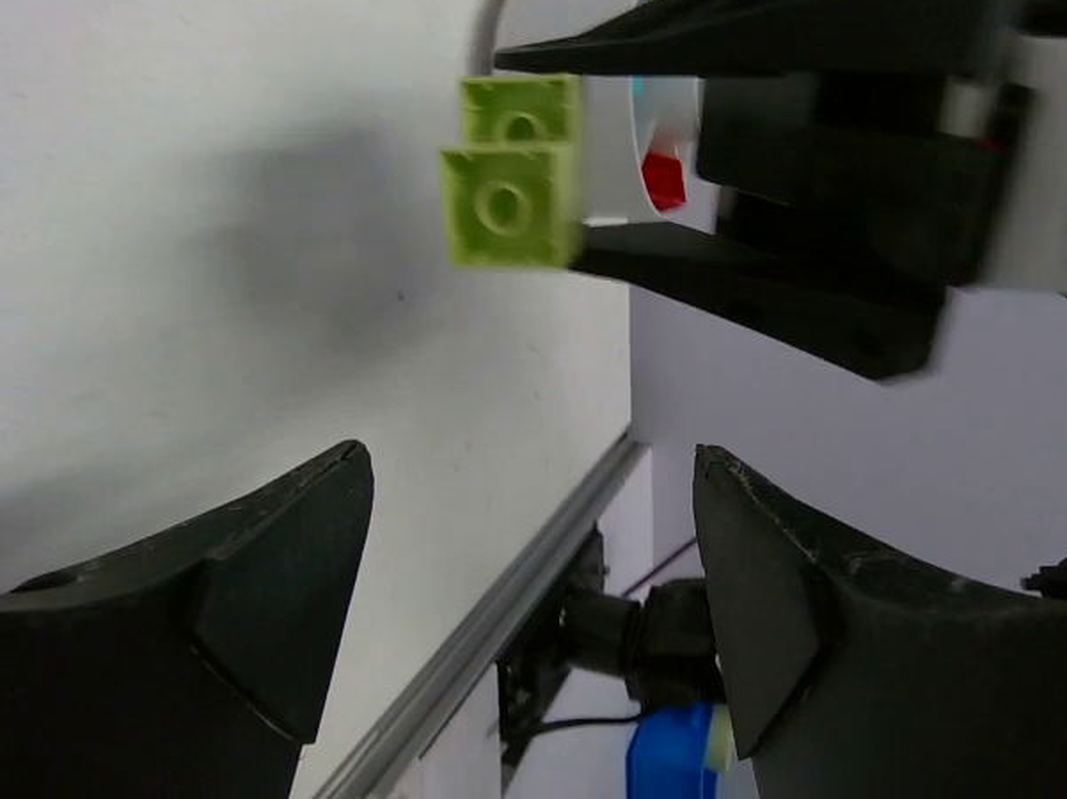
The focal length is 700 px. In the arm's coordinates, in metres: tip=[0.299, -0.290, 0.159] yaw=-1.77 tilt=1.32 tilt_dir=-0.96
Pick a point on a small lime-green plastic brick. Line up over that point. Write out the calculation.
Small lime-green plastic brick: at (510, 205)
Going straight down, the gripper lands at: (75, 418)
Offset right in the picture ≈ 0.041 m
Offset up in the picture ≈ 0.059 m
Picture right, in the arm's axes = (cos(yaw), sin(yaw)) = (cos(-1.77), sin(-1.77)) = (-0.198, -0.980)
Picture up, in the arm's axes = (-sin(yaw), cos(yaw)) = (0.980, -0.198)
Move = offset right × picture right + offset up × picture up = 0.041 × (-0.198, -0.980) + 0.059 × (0.980, -0.198) = (0.050, -0.052) m
Target = tip + move = (0.299, -0.290) + (0.050, -0.052) = (0.349, -0.342) m
Distance to move = √(0.050² + (-0.052)²) = 0.072 m
Lined up before moving (within 0.02 m)? 0.072 ≥ 0.02, so no
